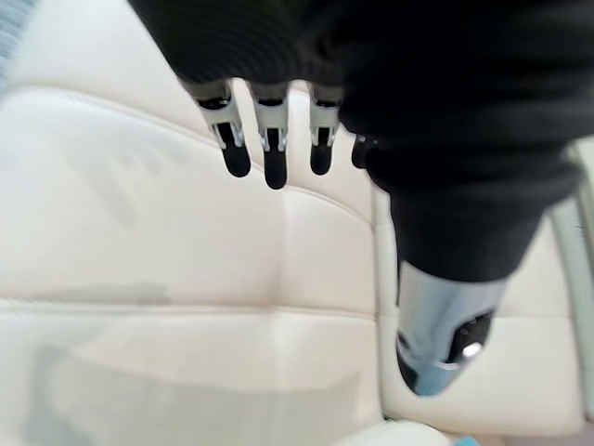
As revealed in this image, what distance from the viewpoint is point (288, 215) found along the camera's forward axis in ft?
1.384

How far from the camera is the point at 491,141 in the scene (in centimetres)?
4.9

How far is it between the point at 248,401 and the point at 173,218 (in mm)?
212

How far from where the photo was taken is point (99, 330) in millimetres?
219

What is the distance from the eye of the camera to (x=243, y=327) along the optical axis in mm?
322

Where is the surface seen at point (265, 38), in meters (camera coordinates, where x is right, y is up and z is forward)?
(-0.008, 0.041, 0.060)

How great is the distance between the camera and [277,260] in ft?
1.263

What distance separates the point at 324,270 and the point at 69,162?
0.347 metres

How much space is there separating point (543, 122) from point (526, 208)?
0.052ft

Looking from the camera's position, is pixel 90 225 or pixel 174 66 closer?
pixel 174 66

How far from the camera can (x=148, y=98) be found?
28.9 cm

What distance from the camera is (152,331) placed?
24.7cm

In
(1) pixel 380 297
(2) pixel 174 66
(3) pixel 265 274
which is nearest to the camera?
(2) pixel 174 66

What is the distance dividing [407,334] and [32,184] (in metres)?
0.277

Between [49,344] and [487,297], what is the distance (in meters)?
0.263

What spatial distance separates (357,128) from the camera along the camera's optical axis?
6.3 centimetres

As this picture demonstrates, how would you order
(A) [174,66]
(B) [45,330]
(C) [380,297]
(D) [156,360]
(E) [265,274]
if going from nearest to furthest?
(A) [174,66]
(B) [45,330]
(D) [156,360]
(E) [265,274]
(C) [380,297]

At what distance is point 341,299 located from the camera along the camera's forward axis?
0.484m

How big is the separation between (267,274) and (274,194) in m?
0.116

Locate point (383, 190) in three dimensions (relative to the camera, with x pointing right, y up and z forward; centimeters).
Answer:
(1.9, 1.0, 6.6)

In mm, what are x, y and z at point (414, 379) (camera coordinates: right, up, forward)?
(35, -47, 90)

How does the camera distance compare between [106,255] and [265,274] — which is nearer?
[106,255]

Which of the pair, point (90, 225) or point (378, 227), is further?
point (378, 227)
